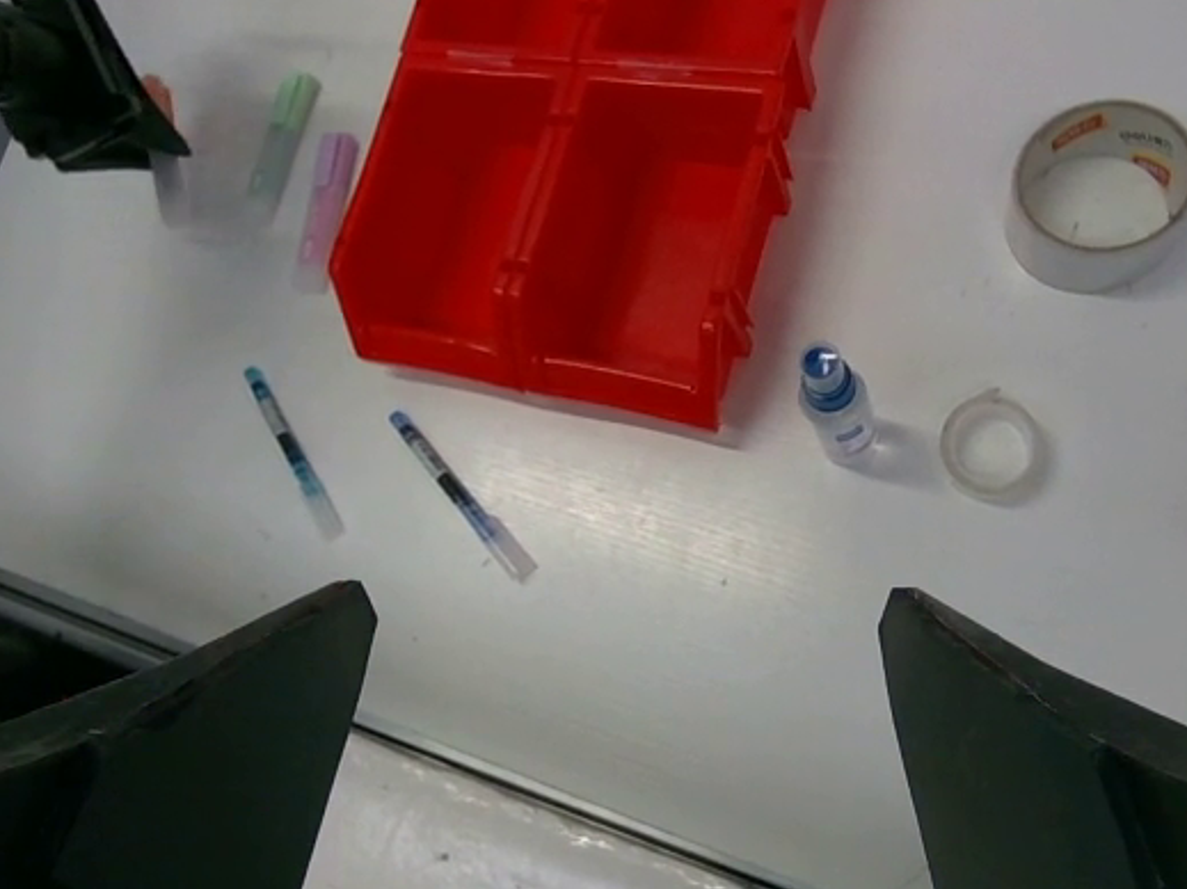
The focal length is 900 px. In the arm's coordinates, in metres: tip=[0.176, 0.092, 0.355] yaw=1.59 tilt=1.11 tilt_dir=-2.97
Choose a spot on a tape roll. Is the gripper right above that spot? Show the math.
Tape roll: pixel (1126, 131)
Going straight down, the gripper lands at: (849, 662)
Offset right in the image ≈ 0.154 m
Offset up in the image ≈ 0.260 m
Image right, in the arm's axes = (cos(yaw), sin(yaw)) = (cos(1.59), sin(1.59)) = (-0.019, 1.000)
Image up, in the arm's axes = (-sin(yaw), cos(yaw)) = (-1.000, -0.019)
Move = offset right · image right + offset up · image up = 0.154 · (-0.019, 1.000) + 0.260 · (-1.000, -0.019) = (-0.263, 0.149) m
New position = tip + move = (0.176, 0.092) + (-0.263, 0.149) = (-0.087, 0.241) m
Distance to move = √((-0.263)² + 0.149²) = 0.302 m
Lined up (within 0.02 m)? 0.302 ≥ 0.02, so no
